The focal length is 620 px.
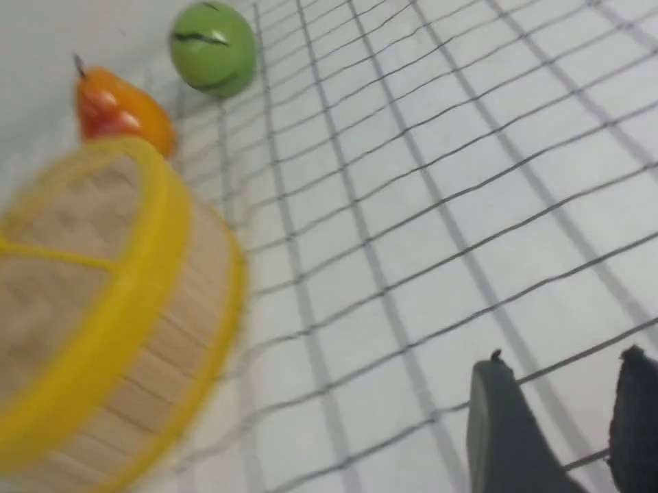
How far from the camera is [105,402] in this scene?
0.319 meters

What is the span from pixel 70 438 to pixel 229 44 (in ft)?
1.163

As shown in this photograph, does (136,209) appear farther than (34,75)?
No

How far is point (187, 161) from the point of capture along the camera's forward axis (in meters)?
0.545

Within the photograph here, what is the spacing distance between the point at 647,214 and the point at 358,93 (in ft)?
0.818

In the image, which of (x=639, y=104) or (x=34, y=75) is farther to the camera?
(x=34, y=75)

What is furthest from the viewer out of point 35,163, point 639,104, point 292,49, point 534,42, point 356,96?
point 35,163

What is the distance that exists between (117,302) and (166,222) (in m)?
0.056

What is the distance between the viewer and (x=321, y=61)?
538 millimetres

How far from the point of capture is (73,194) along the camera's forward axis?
0.382 meters

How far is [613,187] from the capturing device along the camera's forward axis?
297mm

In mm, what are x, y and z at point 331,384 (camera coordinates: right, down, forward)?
(1, 69, 311)

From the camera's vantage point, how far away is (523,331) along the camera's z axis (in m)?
0.271

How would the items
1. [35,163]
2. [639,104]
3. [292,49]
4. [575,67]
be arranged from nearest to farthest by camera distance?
1. [639,104]
2. [575,67]
3. [292,49]
4. [35,163]

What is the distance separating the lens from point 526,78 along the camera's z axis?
38.7 centimetres

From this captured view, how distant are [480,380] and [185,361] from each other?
26.6cm

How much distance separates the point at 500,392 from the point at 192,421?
0.283 meters

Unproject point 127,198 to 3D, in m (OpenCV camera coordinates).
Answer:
(-0.117, -0.028, 0.359)

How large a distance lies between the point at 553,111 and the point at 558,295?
129mm

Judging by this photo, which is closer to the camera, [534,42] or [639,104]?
[639,104]

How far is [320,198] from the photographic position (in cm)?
41.1

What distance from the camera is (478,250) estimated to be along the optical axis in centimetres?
31.4

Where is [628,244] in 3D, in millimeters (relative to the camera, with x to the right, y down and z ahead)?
(129, -1, 272)
